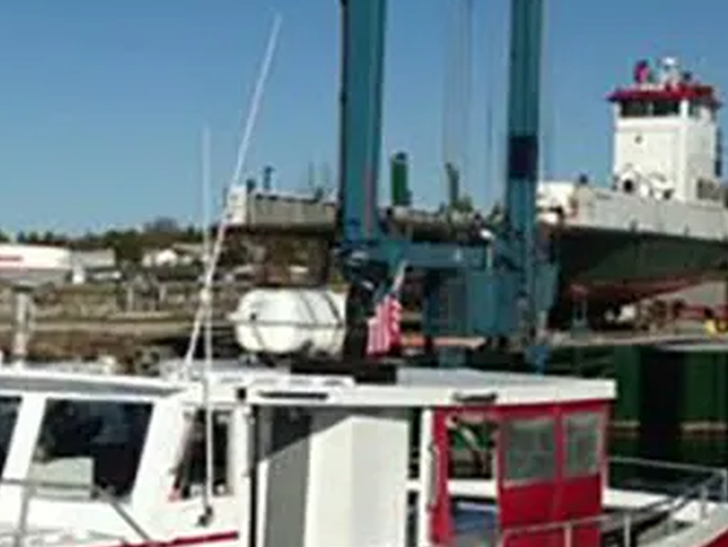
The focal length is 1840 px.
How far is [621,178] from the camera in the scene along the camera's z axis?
58053 mm

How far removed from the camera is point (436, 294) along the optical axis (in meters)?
33.1

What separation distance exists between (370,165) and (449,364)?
5383mm

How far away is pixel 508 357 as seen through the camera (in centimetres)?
3125

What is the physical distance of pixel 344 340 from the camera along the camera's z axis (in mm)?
15956

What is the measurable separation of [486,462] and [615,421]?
2689 centimetres

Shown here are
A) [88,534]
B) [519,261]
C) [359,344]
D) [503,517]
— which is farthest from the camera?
[519,261]

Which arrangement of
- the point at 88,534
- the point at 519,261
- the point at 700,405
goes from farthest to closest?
the point at 700,405 > the point at 519,261 > the point at 88,534

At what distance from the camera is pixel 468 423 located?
50.8 ft

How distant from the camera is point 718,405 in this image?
4199 cm

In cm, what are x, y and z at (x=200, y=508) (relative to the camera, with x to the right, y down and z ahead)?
(-107, 153, 1190)

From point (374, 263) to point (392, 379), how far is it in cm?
1389

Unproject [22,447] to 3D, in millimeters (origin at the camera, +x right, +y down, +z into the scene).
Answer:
(-2216, 1127, 11806)

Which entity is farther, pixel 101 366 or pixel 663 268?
pixel 663 268

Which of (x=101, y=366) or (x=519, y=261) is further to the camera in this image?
(x=519, y=261)

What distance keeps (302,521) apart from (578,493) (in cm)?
369

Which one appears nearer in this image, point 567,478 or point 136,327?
point 567,478

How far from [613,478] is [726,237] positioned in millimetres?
31613

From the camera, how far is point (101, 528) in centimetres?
1155

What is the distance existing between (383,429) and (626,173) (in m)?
46.0

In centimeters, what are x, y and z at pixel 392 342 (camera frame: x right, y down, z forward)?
(25, 61, 1639)

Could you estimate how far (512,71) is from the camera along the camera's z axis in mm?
34770

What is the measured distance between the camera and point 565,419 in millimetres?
15665
